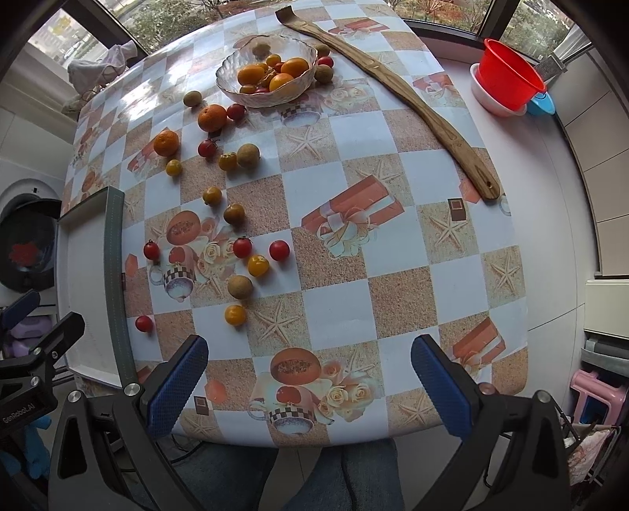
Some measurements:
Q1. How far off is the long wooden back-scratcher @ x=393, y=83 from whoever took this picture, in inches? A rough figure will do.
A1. 9 in

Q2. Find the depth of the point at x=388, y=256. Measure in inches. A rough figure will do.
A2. 9 in

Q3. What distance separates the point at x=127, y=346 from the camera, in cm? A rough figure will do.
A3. 25 cm

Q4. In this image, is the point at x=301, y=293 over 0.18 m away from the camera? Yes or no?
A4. Yes

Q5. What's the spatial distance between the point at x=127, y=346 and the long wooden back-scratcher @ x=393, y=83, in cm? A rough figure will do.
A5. 49 cm

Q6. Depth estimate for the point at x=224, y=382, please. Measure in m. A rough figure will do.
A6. 0.24 m

